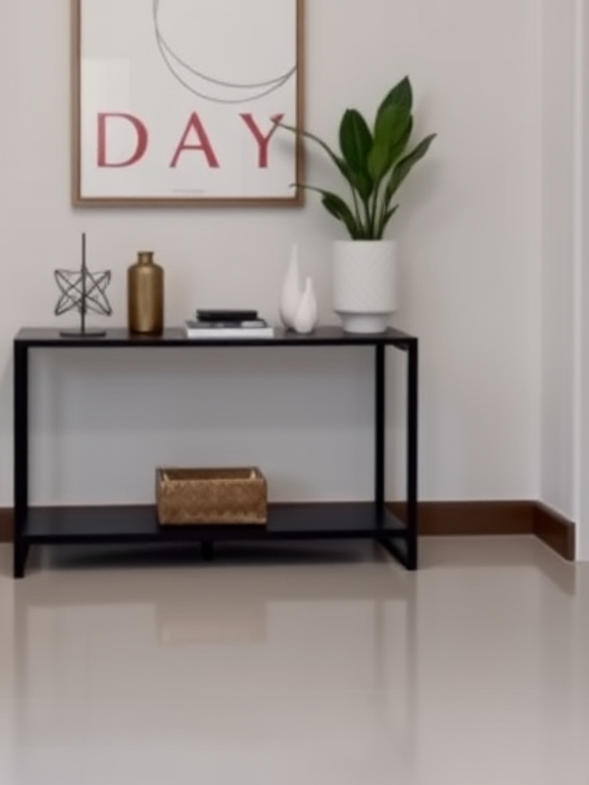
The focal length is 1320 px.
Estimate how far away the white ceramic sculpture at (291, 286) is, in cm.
379.4
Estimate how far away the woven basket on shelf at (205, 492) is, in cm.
374.8
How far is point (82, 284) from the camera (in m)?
3.980
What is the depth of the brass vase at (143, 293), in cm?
376.0
